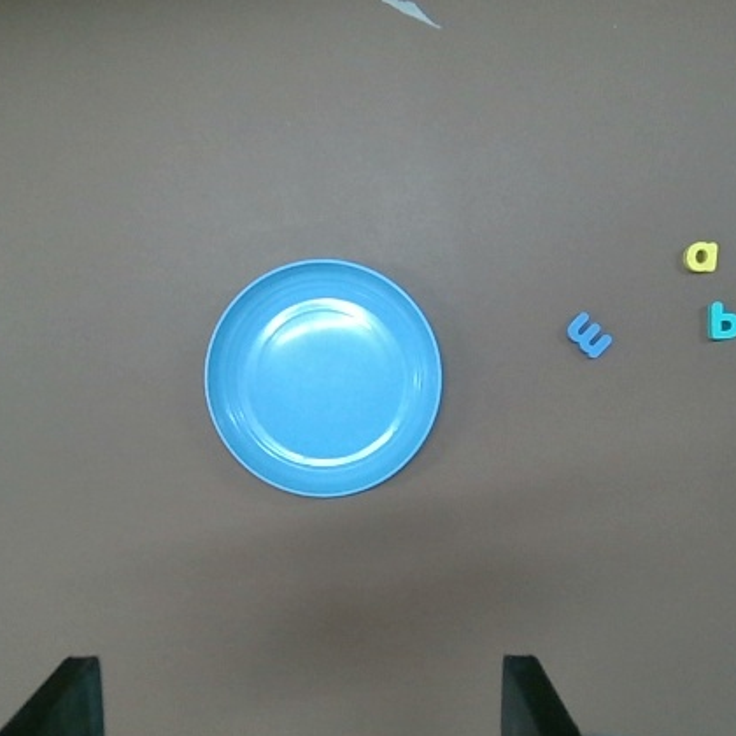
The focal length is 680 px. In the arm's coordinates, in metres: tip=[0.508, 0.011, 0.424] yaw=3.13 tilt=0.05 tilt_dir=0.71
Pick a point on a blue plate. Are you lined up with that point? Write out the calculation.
Blue plate: pixel (325, 372)
Going straight down, the gripper lands at: (355, 425)
Error right in the picture ≈ -0.026 m
Error up in the picture ≈ 0.046 m
Picture right, in the arm's axes = (cos(yaw), sin(yaw)) = (cos(3.13), sin(3.13)) = (-1.000, 0.012)
Picture up, in the arm's axes = (-sin(yaw), cos(yaw)) = (-0.012, -1.000)
Move = error right · picture right + error up · picture up = -0.026 · (-1.000, 0.012) + 0.046 · (-0.012, -1.000) = (0.025, -0.046) m
New position = tip + move = (0.508, 0.011) + (0.025, -0.046) = (0.533, -0.035) m
Length of the move = √(0.025² + (-0.046)²) = 0.052 m
Lined up (within 0.02 m)? 0.052 ≥ 0.02, so no
